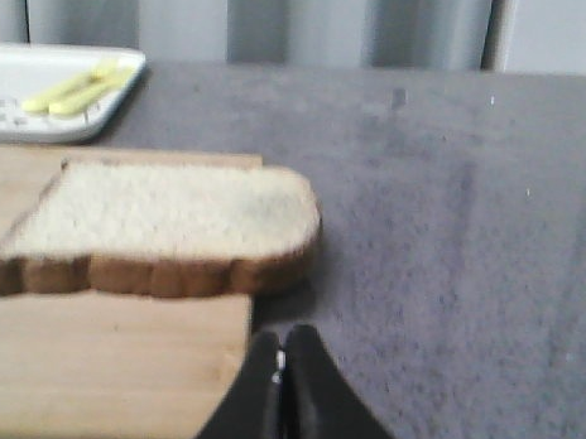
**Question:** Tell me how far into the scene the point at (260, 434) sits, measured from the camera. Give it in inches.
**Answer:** Depth: 3.1 inches.

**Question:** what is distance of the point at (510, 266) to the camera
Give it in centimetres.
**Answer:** The depth is 32.8 centimetres.

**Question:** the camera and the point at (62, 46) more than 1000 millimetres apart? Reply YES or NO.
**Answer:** NO.

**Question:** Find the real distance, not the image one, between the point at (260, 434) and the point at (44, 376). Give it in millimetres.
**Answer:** Just about 161 millimetres.

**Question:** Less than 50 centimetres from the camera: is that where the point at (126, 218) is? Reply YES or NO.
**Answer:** YES.

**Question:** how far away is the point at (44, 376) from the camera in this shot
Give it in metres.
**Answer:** Estimated at 0.214 metres.

